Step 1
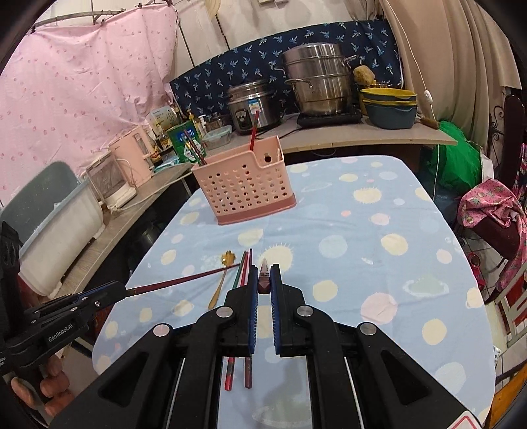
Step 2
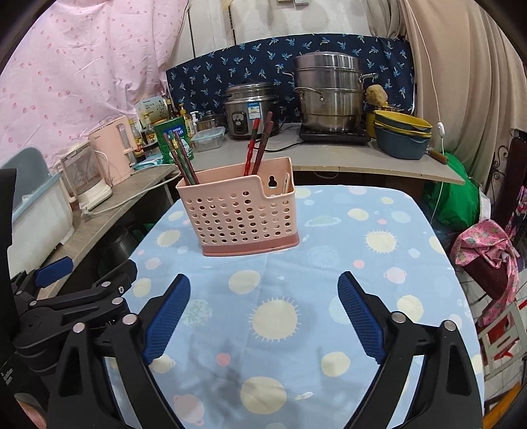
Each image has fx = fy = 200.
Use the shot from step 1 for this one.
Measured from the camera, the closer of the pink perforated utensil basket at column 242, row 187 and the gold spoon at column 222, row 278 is the gold spoon.
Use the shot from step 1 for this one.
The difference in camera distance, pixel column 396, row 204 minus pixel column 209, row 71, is -65.3 centimeters.
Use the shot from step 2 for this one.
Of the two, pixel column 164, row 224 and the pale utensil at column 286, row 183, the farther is pixel column 164, row 224.
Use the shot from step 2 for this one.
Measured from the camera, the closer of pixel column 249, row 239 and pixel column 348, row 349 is pixel column 348, row 349.
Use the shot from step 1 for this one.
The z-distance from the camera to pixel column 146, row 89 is 90.6 centimeters.
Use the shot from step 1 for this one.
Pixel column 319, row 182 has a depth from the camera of 48.3 centimeters.
